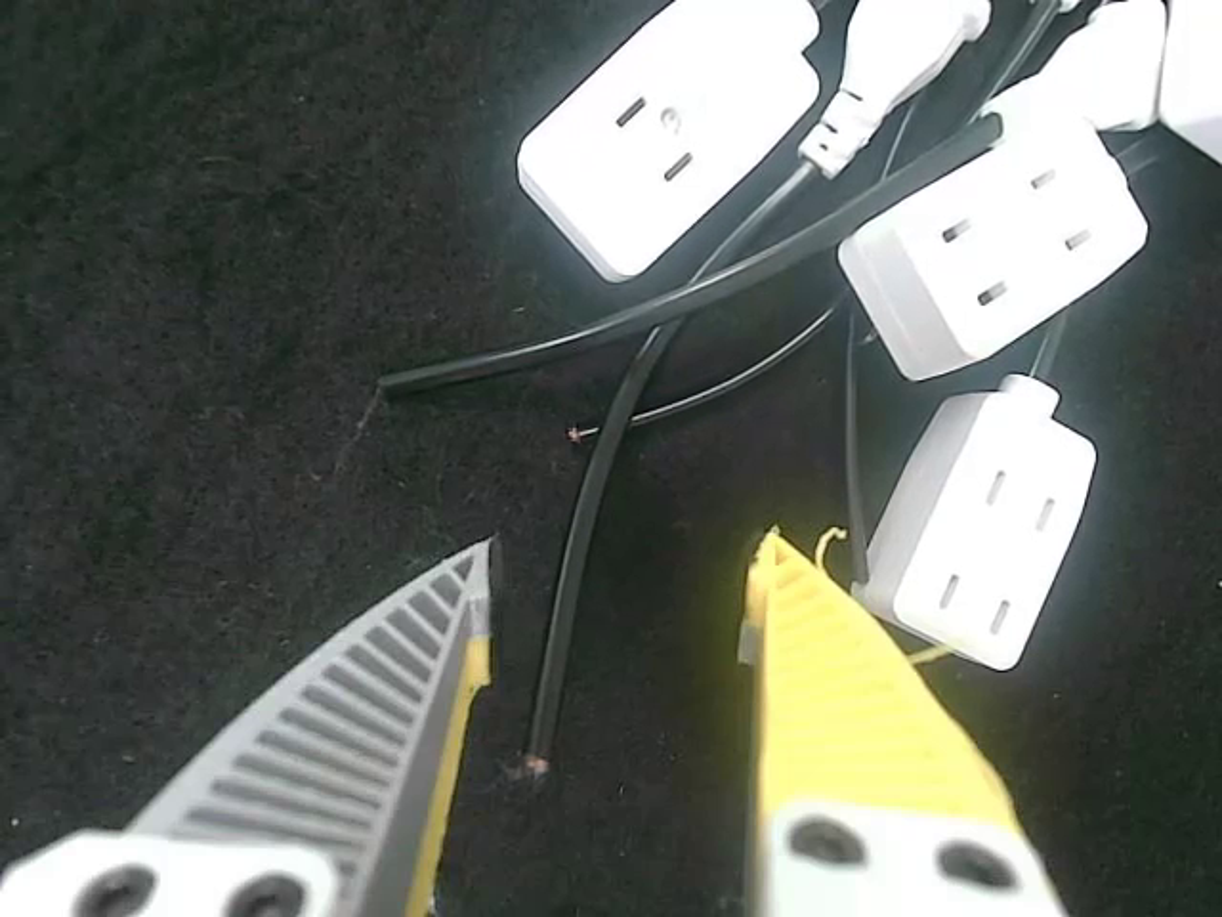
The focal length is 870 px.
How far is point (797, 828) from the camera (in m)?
0.079
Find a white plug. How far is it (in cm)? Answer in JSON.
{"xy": [898, 42], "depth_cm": 15.7}
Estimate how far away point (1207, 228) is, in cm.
18.3
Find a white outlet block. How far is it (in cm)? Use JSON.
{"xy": [978, 522], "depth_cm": 15.8}
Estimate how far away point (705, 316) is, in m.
0.169
